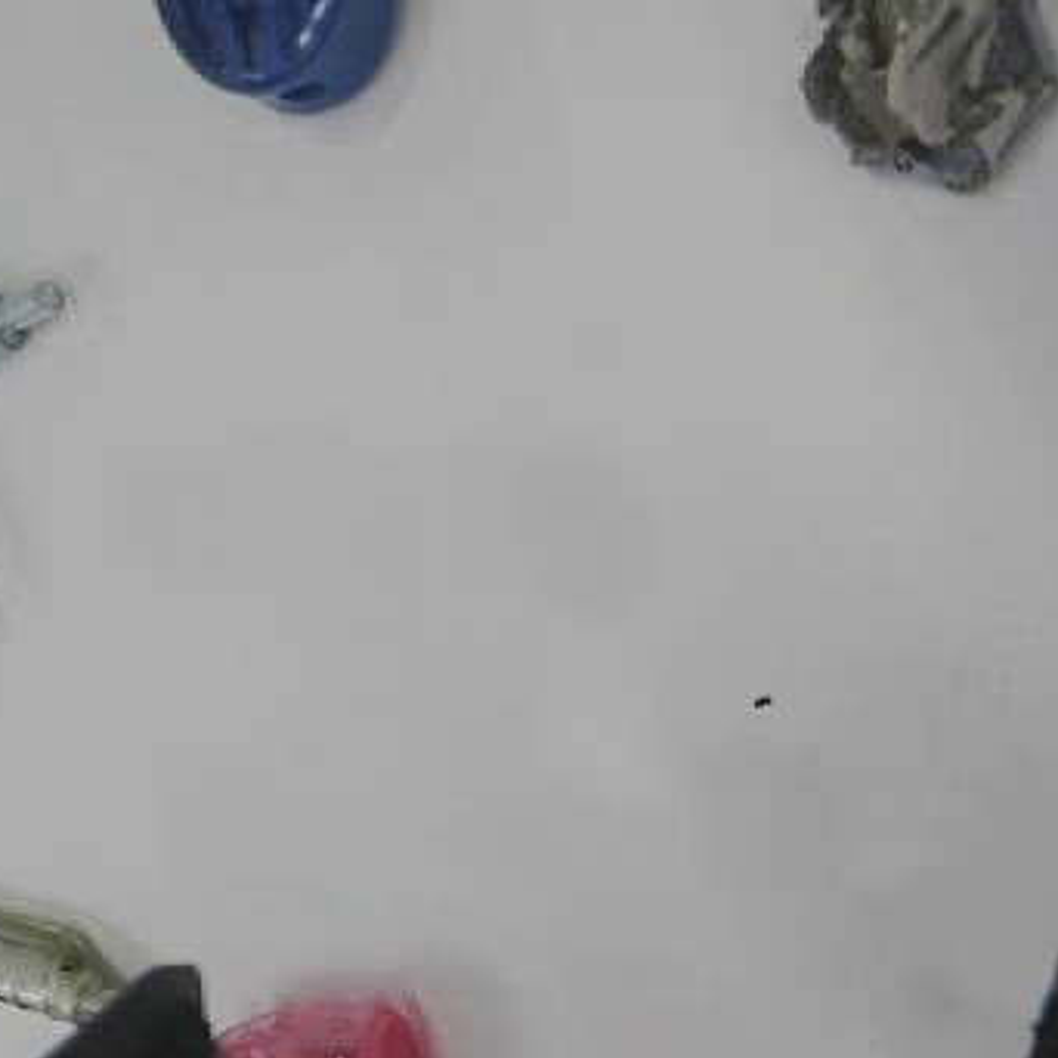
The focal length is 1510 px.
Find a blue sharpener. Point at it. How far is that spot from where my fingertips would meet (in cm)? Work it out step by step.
Where the fingertips would meet: at (613, 1002), depth ≈ 12.1 cm
Blue sharpener: at (295, 54), depth ≈ 23.7 cm
Ahead = object depth − fingertip depth = 23.7 − 12.1 = 11.6 cm
Right of the fingertips ≈ -5.0 cm
Down from the fingertips ≈ -12.3 cm
Distance = √(ahead² + right² + down²) = √(11.6² + (-5.0)² + (-12.3)²) = 17.6 cm
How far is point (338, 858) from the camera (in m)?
0.276
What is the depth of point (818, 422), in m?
0.238
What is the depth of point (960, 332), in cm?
22.9
